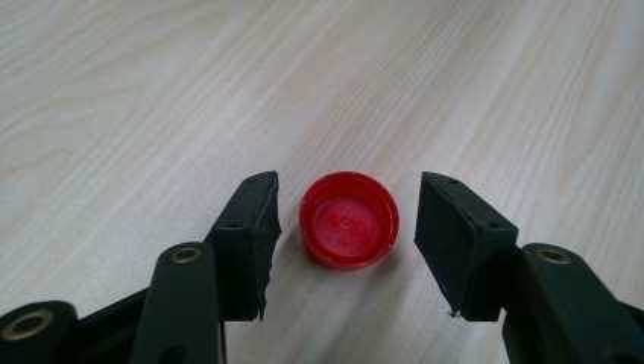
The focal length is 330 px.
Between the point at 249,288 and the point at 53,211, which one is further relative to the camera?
the point at 53,211

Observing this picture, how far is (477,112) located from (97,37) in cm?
17.7

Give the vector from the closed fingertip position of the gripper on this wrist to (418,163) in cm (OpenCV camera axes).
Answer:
(2.9, -1.5, 2.0)

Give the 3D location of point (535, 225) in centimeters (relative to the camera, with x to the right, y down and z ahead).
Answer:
(8.2, 1.6, 12.5)

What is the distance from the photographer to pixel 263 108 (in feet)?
0.46

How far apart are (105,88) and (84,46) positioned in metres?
0.03

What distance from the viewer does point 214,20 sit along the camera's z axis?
16.0 cm

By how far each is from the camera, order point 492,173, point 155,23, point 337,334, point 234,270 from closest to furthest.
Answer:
point 234,270 → point 337,334 → point 492,173 → point 155,23

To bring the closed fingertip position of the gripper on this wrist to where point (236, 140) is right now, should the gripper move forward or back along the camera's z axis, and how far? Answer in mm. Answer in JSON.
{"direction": "forward", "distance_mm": 19}

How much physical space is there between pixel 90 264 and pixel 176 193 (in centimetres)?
3.6

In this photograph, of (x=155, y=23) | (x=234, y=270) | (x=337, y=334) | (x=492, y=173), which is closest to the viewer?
(x=234, y=270)

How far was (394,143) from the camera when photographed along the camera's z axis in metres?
0.14

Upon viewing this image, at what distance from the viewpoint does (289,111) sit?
140 mm

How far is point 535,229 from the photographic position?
4.91 inches

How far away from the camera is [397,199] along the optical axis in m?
0.13

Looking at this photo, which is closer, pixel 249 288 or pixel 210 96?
pixel 249 288

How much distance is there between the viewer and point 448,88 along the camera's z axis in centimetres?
15.1

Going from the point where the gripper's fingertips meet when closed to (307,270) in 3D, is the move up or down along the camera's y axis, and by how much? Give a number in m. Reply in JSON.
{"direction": "down", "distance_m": 0.023}

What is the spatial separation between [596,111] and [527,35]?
5.1 cm

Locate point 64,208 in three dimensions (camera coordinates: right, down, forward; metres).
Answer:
(-0.092, 0.009, 0.117)

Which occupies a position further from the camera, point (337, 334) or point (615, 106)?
point (615, 106)

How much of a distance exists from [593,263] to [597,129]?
6.4cm

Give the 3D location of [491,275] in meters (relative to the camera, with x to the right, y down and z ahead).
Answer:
(0.038, 0.021, 0.073)

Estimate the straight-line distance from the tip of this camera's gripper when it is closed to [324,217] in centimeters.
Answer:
1.1

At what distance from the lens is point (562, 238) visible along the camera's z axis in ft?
0.41

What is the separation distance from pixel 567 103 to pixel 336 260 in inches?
5.20

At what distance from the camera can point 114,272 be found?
0.11 metres
